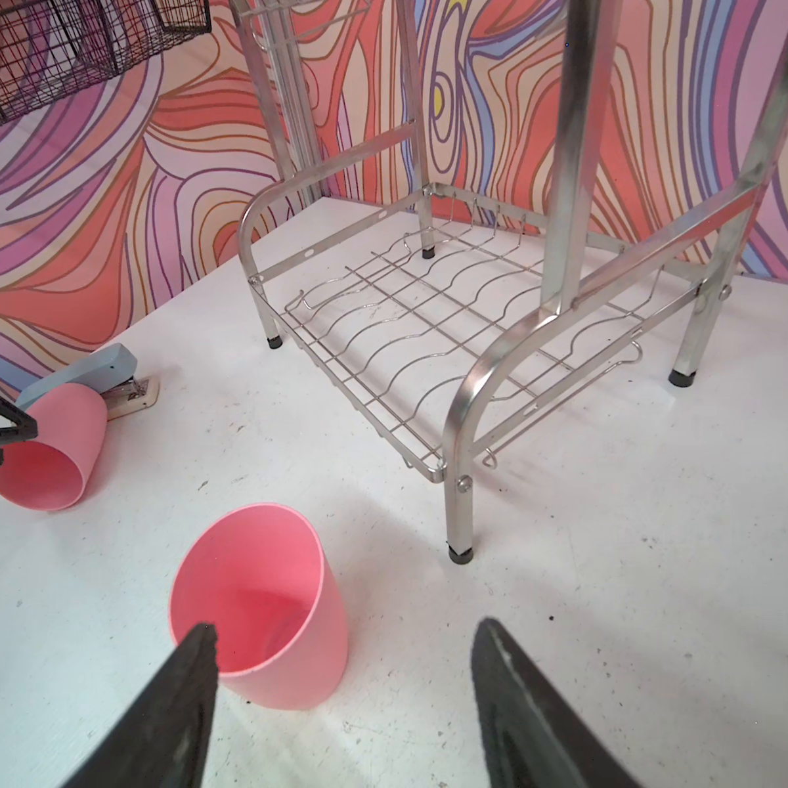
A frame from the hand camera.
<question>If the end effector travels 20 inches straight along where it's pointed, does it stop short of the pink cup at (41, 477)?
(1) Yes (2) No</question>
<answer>(2)</answer>
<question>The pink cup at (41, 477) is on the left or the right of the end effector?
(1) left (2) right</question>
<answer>(1)</answer>
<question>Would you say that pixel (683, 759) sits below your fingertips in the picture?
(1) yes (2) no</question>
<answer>(1)</answer>
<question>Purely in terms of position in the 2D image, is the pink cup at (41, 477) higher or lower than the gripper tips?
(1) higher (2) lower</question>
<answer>(1)</answer>
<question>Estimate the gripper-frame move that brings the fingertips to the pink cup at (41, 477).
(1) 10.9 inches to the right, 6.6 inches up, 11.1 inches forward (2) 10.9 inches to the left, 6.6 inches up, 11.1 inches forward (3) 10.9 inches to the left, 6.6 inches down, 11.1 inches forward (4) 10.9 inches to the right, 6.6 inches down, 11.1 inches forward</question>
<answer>(3)</answer>
